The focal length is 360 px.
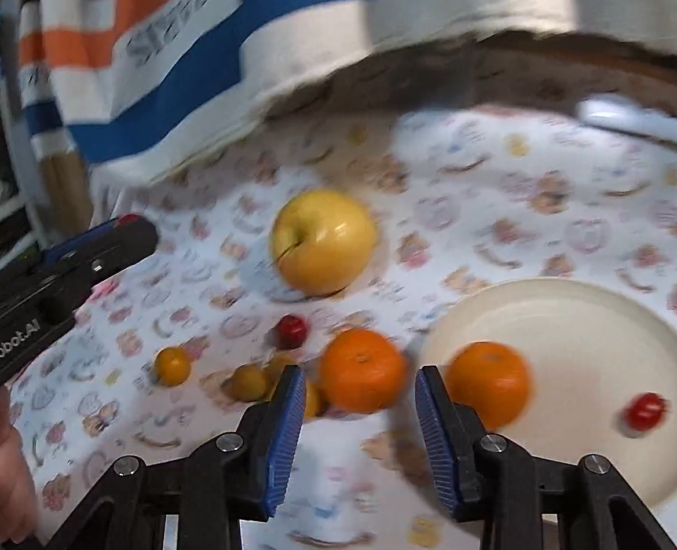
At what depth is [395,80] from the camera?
0.28m

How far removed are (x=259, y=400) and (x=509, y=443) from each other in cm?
17.9

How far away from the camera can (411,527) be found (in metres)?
0.14

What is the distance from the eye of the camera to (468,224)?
28.5 cm

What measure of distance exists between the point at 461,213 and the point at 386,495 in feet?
0.73

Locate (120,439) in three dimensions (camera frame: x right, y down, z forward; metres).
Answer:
(-0.156, 0.114, 0.196)

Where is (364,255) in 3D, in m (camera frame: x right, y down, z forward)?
(0.021, -0.016, 0.293)

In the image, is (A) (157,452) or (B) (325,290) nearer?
(A) (157,452)

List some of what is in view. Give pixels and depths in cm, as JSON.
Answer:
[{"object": "small red fruit", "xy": [292, 330], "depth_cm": 25.6}, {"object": "orange", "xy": [363, 377], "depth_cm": 18.6}, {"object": "cherry tomato", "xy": [647, 411], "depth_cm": 13.1}]

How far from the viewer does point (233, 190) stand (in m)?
0.38

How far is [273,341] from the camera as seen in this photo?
0.896ft

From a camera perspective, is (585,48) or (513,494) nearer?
(513,494)

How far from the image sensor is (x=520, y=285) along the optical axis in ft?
0.80

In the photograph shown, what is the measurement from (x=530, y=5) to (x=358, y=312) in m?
0.26

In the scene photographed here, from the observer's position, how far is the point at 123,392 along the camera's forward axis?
0.780 feet

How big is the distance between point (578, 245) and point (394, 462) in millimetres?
223

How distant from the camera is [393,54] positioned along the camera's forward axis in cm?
26.1

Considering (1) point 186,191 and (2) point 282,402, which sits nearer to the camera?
(2) point 282,402
